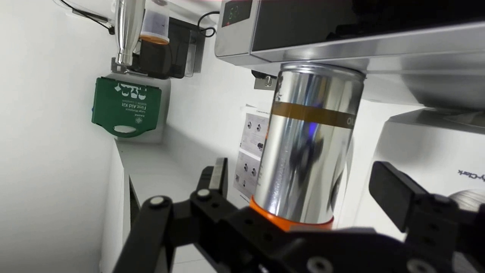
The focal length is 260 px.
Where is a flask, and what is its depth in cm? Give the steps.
Position in the image: (128, 28)
Endpoints: (115, 32), (139, 33)
Apparent size = √((139 - 115)² + (33 - 32)²) = 24 px
Real size ≈ 6.3 cm
Depth = focal length · real size / apparent size = 260 · 6.3 / 24 = 68.2 cm
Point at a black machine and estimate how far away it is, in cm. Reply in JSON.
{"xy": [159, 49], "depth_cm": 110.2}
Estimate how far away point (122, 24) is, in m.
0.701
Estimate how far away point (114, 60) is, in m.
1.532
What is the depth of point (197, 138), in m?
1.195
